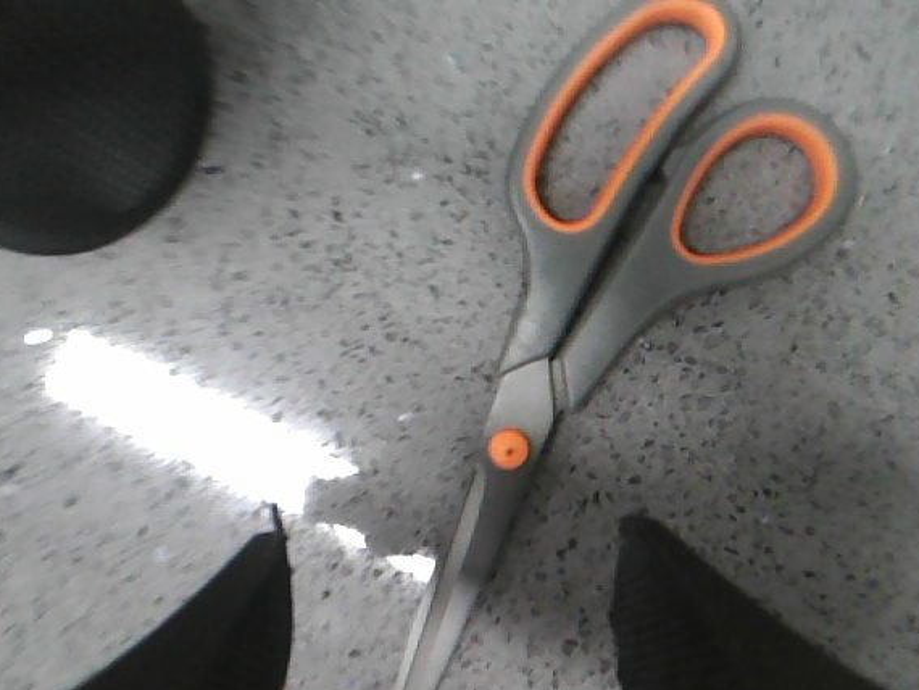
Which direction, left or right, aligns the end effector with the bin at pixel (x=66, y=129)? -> left
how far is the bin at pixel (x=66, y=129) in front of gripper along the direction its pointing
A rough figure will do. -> 8 cm
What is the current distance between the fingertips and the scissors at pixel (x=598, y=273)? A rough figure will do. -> 10 cm
